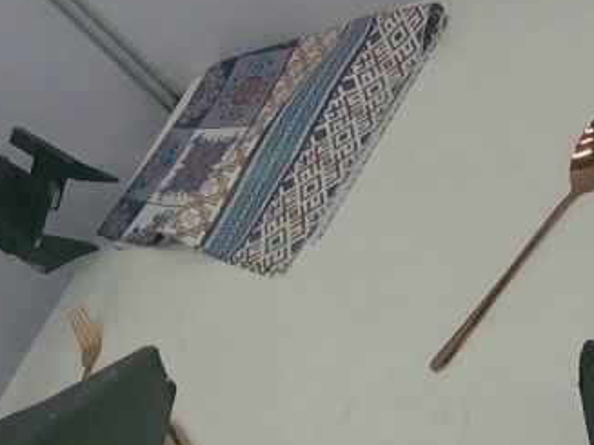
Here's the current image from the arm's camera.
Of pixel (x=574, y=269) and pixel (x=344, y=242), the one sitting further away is pixel (x=344, y=242).
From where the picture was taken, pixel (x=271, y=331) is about 585 millimetres away.
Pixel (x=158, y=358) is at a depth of 144 millimetres.
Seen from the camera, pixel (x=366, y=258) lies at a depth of 562 millimetres.
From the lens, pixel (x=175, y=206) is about 833 millimetres away.
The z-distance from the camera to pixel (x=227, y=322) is 633 millimetres.
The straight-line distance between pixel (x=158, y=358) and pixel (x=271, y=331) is 446 millimetres.
